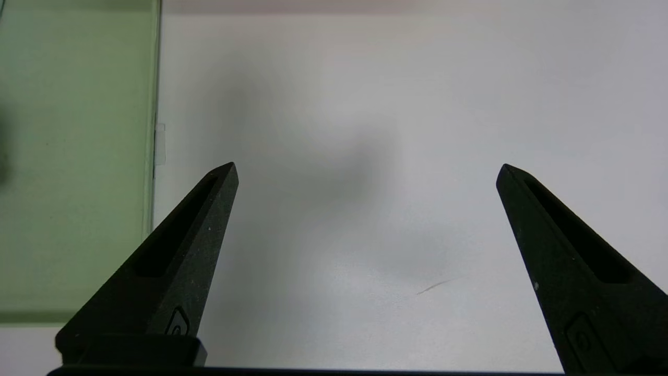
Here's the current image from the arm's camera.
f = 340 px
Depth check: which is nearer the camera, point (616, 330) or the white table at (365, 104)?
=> point (616, 330)
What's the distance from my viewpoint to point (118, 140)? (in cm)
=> about 24.3 centimeters
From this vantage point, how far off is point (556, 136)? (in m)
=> about 0.256 meters
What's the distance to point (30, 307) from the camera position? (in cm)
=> about 23.2 centimeters
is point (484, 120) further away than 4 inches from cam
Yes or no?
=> yes
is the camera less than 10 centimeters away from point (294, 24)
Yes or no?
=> no
